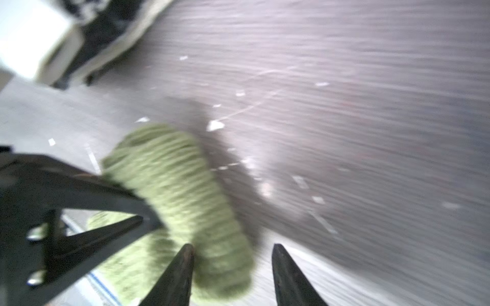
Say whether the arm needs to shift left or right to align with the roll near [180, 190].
Going by the photo, left.
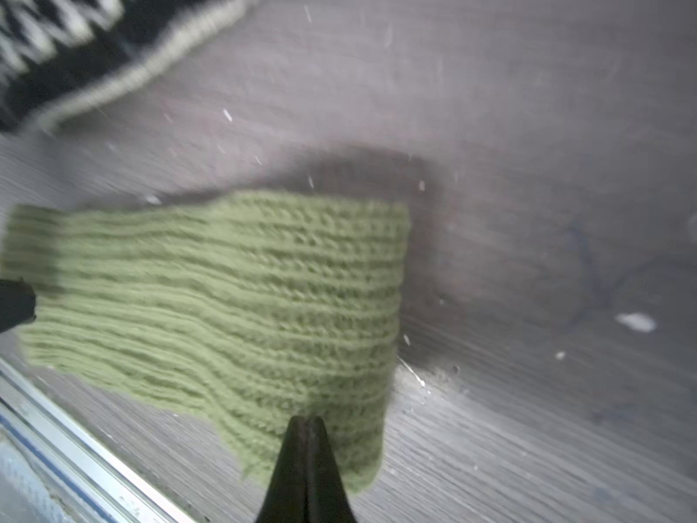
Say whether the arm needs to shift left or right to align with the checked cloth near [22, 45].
Going by the photo, left.
